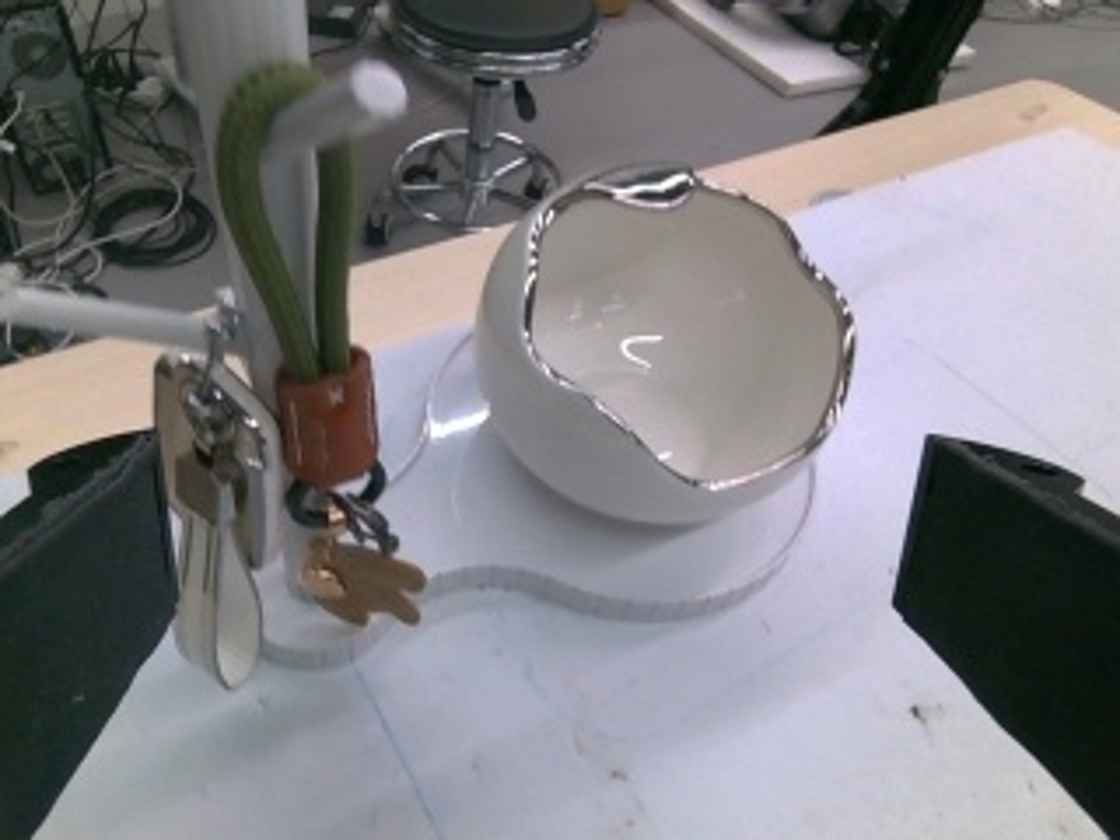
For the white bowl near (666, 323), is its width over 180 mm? no
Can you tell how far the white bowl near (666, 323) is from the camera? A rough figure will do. 33 cm
